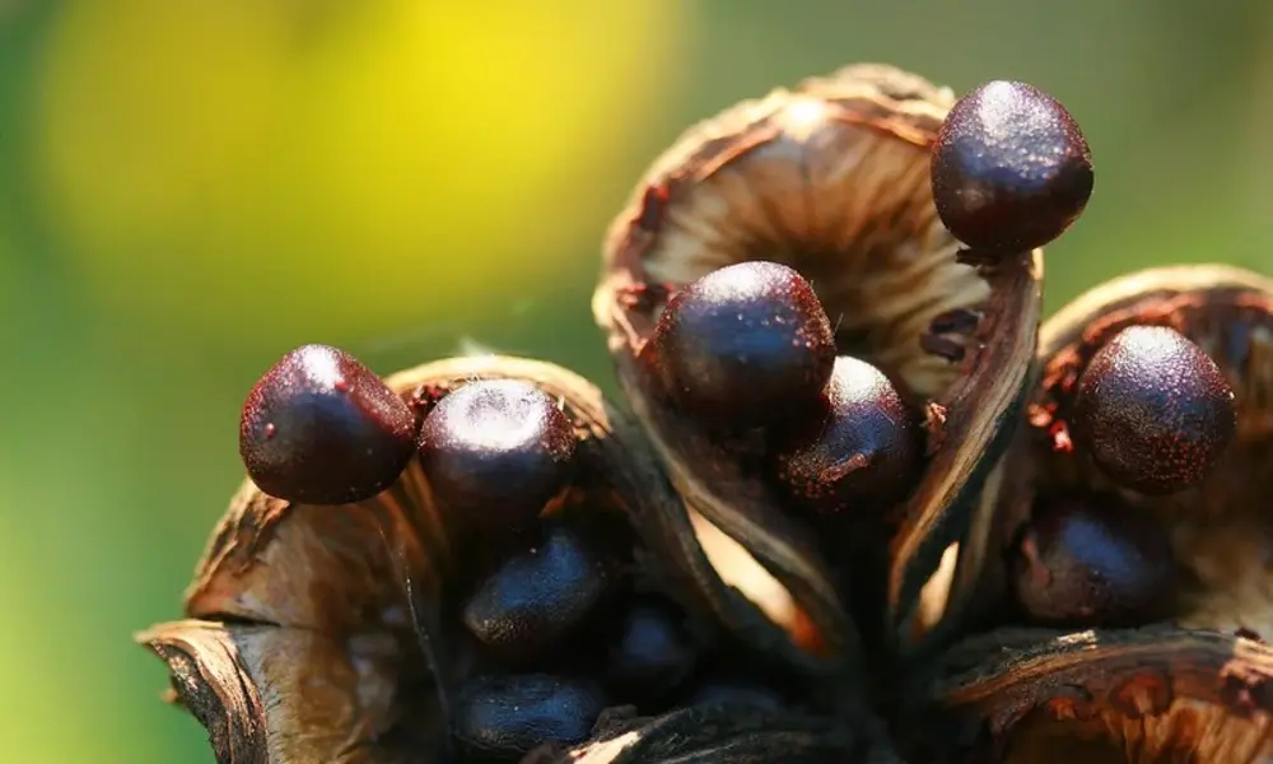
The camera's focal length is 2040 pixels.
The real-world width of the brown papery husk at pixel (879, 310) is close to 0.016 meters.
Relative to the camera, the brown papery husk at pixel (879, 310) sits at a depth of 0.077 meters.
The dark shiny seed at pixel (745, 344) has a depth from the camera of 0.066 meters.
